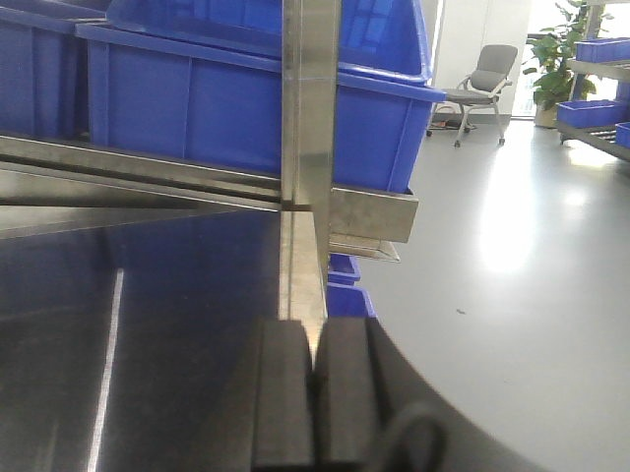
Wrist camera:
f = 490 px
distance the surface at (309,454) to the surface at (53,109) (centimetres):
69.1
the surface at (205,294) → the surface at (510,374) length (centimetres):
147.1
the surface at (108,445) distance from lens (centimetres):
26.4
the surface at (205,294) or the surface at (510,374) in front:
surface at (205,294)
extra camera distance the surface at (403,232) compared to the surface at (309,454) (centimetres):
59.8
the surface at (53,109) range from camera (centimetres):
64.8
the surface at (442,363)–the surface at (108,445) distance (centimetres):
152.4
